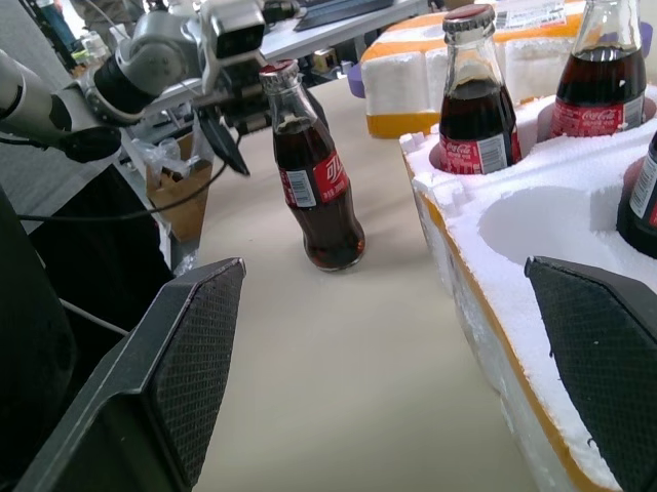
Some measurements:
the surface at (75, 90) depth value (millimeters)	436
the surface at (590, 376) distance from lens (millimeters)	77
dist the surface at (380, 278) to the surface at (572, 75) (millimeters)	205
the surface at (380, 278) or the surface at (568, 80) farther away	surface at (380, 278)
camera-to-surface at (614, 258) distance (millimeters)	214
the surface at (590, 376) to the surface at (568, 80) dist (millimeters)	243
